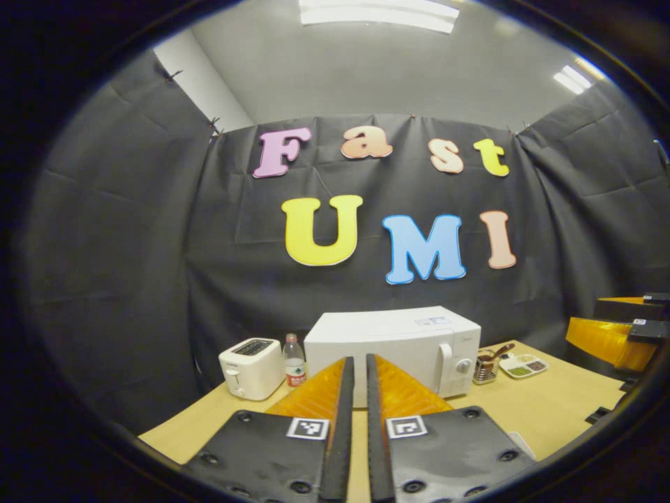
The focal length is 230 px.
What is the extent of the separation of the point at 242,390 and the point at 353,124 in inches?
57.88

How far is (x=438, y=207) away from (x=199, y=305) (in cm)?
127.2

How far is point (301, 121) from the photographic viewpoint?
1.143m

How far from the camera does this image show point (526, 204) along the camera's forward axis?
0.913 m

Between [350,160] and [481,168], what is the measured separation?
741 millimetres

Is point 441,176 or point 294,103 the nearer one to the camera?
point 441,176

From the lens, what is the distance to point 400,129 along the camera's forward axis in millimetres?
1051

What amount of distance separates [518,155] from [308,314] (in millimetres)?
1685

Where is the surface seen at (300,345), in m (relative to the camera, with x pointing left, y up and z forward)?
(0.157, -0.457, 0.879)

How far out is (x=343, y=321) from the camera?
66.2 centimetres

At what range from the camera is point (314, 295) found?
91.8 centimetres

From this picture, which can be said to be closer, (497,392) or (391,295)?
(497,392)

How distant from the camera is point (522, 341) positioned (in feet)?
2.432

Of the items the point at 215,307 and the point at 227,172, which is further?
the point at 227,172

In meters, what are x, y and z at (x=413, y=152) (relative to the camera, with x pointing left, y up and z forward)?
(-0.398, 0.592, 1.011)

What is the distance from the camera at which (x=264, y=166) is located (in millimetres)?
1084

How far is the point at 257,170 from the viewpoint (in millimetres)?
1082

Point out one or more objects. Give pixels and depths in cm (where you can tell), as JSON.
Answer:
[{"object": "wooden table", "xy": [539, 405]}, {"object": "microwave oven", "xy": [392, 346], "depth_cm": 47.1}, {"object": "spoon", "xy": [504, 351], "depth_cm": 42.3}]
